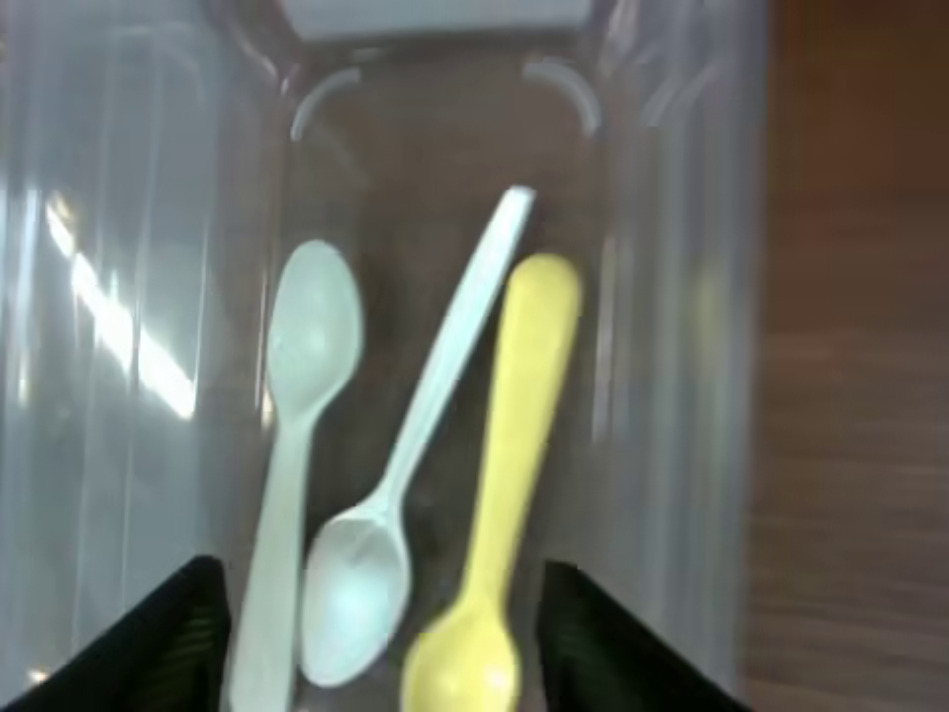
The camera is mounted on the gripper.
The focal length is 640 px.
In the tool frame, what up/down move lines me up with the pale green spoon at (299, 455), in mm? Down by 48 millimetres.
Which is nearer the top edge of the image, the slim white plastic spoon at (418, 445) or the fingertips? The slim white plastic spoon at (418, 445).
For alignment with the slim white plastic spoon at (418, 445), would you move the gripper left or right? Right.
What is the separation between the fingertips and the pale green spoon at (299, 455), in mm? Around 120 millimetres.
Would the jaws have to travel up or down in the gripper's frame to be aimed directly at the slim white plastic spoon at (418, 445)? Down.
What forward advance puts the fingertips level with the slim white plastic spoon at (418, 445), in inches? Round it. Around 4 inches.
